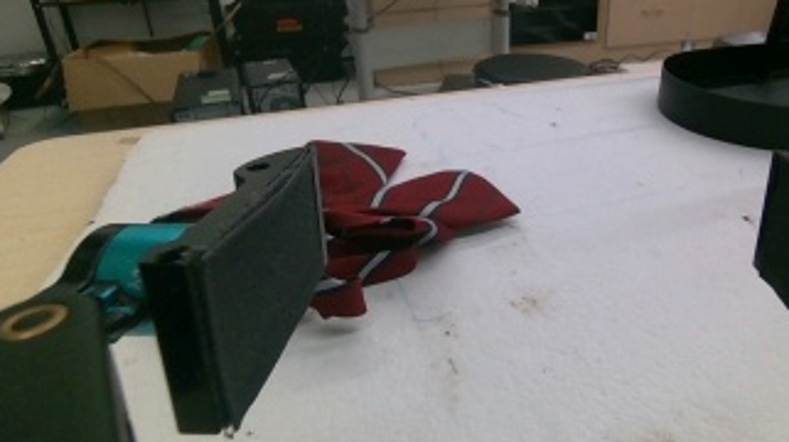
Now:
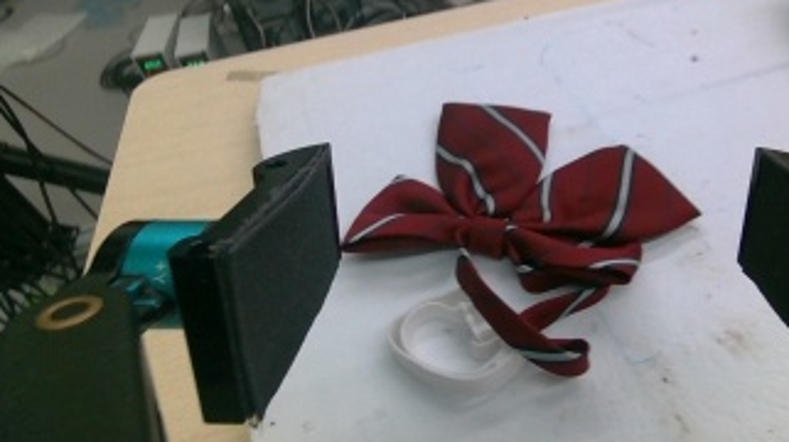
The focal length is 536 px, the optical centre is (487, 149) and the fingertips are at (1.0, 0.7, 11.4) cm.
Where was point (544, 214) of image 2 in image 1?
[369, 211]
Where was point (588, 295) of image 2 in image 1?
[383, 259]
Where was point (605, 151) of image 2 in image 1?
[445, 172]
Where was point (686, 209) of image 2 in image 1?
[506, 207]
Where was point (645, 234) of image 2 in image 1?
[460, 222]
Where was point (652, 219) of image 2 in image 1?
[469, 212]
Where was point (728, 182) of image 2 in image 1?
[559, 198]
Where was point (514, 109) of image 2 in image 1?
[372, 146]
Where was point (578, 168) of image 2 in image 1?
[416, 183]
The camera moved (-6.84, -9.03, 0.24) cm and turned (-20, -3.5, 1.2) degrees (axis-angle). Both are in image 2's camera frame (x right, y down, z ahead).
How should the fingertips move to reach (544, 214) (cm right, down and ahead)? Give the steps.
Match in image 1: (369, 211)
Lens distortion: small
Without the rotation = (369, 211) rotated by (20, 3.5, -1.2) degrees = (401, 24)
Parallax in y = 24 - 214 = -190 px
Pixels from centre = 24 - 149 = -125 px
Depth = (focal length * move down - pixels from centre * move ahead) / parallax = (536 * (-9.03) - (-125) * 0.24) / (-190) = (-4840.08 - (-30)) / (-190) = -4810.08 / (-190) = 25.3 cm
Right of the camera = (x - centre x) * depth / focal length = (544 - 487) * 25.3 / 536 = 2.7 cm
Down from the camera = (y - centre y) * depth / focal length = (214 - 149) * 25.3 / 536 = 3.1 cm
From the fingertips = (right, down, depth) - fingertips = (2.7, 3.1, 25.3) - (1.0, 0.7, 11.4) = (1.7, 2.4, 13.9) cm
If I closed now, would that point be between the fingertips? no
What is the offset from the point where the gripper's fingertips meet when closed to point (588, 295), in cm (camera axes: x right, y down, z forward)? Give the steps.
Match in image 1: (383, 259)
Lens distortion: small
Without the rotation = (383, 259) rotated by (20, 3.5, -1.2) degrees = (418, 71)
Parallax in y = 71 - 295 = -224 px
Pixels from centre = 71 - 149 = -78 px
Depth = (focal length * move down - pixels from centre * move ahead) / parallax = (536 * (-9.03) - (-78) * 0.24) / (-224) = (-4840.08 - (-18.72)) / (-224) = -4821.36 / (-224) = 21.5 cm
Right of the camera = (x - centre x) * depth / focal length = (588 - 487) * 21.5 / 536 = 4.1 cm
Down from the camera = (y - centre y) * depth / focal length = (295 - 149) * 21.5 / 536 = 5.9 cm
From the fingertips = (right, down, depth) - fingertips = (4.1, 5.9, 21.5) - (1.0, 0.7, 11.4) = (3.1, 5.2, 10.1) cm
If I closed now, would that point be between the fingertips? no
